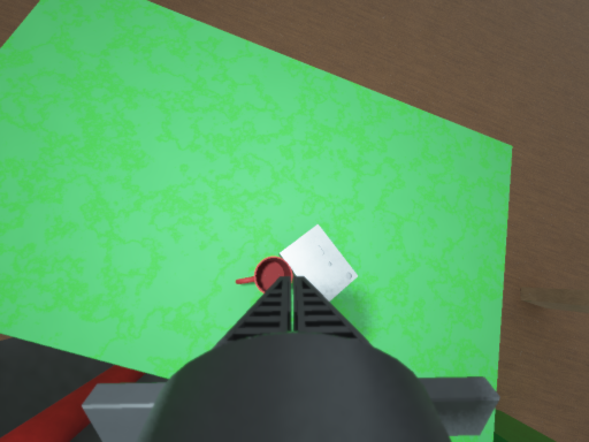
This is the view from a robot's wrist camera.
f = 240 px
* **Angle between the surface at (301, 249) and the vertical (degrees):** 90 degrees
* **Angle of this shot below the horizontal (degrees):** 74 degrees
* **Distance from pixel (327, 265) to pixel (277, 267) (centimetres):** 11 centimeters
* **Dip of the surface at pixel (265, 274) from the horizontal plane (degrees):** 0 degrees
